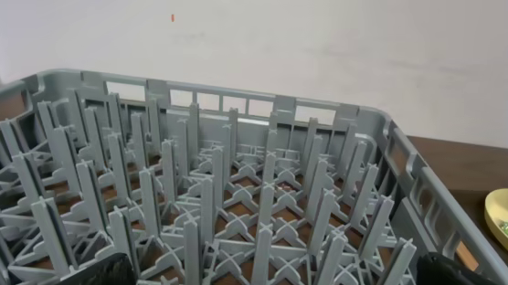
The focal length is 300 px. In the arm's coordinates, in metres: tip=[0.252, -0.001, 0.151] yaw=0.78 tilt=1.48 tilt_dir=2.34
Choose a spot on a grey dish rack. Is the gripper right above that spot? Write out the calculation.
Grey dish rack: at (253, 197)
Where the gripper would land: below the picture
Gap right in the picture ≈ -0.003 m
Gap up in the picture ≈ 0.235 m
Picture right, in the arm's axes = (cos(yaw), sin(yaw)) = (cos(0.78), sin(0.78)) = (0.711, 0.703)
Picture up, in the arm's axes = (-sin(yaw), cos(yaw)) = (-0.703, 0.711)
Move = gap right * picture right + gap up * picture up = -0.003 * (0.711, 0.703) + 0.235 * (-0.703, 0.711) = (-0.167, 0.165) m
New position = tip + move = (0.252, -0.001) + (-0.167, 0.165) = (0.085, 0.164) m
Length of the move = sqrt((-0.167)^2 + 0.165^2) = 0.235 m
Lined up (within 0.02 m)? 0.235 >= 0.02, so no
